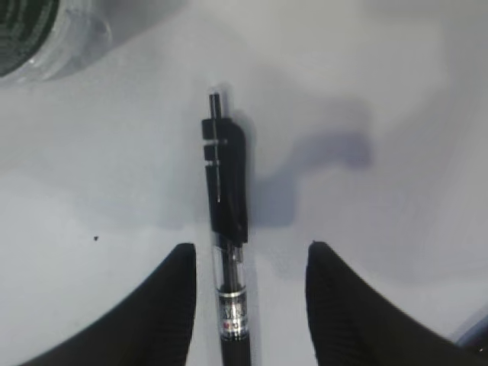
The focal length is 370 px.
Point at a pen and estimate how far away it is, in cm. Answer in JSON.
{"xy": [224, 137], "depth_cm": 13.9}
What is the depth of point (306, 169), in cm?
14.8
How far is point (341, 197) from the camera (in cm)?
14.9
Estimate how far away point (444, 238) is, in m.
0.152
